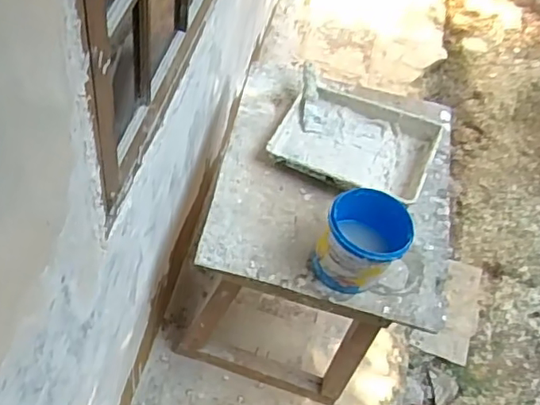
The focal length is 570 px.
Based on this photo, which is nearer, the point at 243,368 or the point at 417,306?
the point at 417,306

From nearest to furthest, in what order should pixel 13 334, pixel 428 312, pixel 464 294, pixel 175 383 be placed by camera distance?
1. pixel 13 334
2. pixel 428 312
3. pixel 175 383
4. pixel 464 294

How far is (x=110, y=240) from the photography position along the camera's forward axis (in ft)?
2.976

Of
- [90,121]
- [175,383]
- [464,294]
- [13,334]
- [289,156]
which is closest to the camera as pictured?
[13,334]

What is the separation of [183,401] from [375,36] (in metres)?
1.896

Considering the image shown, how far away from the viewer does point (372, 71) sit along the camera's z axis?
262.8 cm

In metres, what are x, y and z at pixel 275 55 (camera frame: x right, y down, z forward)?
(0.007, -0.590, 2.480)

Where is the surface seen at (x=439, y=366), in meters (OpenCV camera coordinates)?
(0.557, 0.550, 1.931)

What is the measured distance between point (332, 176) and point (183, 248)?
59.5 centimetres

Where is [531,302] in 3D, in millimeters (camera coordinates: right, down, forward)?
(935, 376, 2188)

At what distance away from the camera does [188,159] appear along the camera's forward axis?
140.9cm

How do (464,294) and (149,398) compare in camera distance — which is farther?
(464,294)

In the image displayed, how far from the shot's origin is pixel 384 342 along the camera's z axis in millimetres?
1760

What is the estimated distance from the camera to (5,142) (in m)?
0.485

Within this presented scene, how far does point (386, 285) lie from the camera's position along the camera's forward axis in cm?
124.5

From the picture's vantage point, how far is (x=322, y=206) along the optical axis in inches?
53.08

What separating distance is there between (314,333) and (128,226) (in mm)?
931

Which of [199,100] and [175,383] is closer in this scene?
[199,100]

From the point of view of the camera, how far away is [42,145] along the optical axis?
56.9cm

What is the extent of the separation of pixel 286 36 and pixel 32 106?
218.3 cm

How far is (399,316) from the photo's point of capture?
1.216 metres

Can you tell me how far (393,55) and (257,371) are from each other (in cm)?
167.5

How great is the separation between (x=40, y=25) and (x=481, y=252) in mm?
2032
